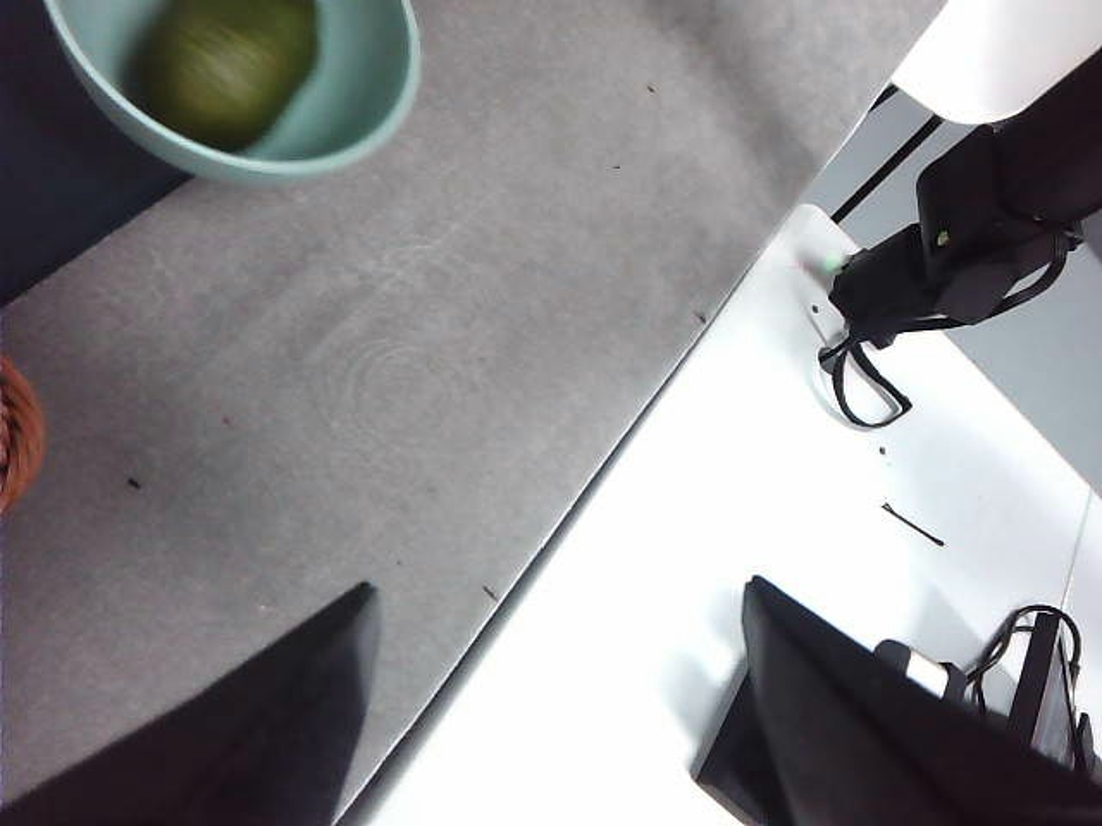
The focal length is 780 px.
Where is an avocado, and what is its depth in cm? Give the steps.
Location: (228, 64)
Edge pixels: (130, 76), (307, 76)
Size in the image = 307 - 130 = 177 px
Actual size ≈ 7.3 cm
Distance = focal length · actual size / size in the image = 780 · 7.3 / 177 = 32.2 cm
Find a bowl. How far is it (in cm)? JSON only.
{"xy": [336, 110], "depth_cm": 35.8}
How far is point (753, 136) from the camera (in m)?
0.56
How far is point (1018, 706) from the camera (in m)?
0.47
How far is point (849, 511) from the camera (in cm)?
49.7
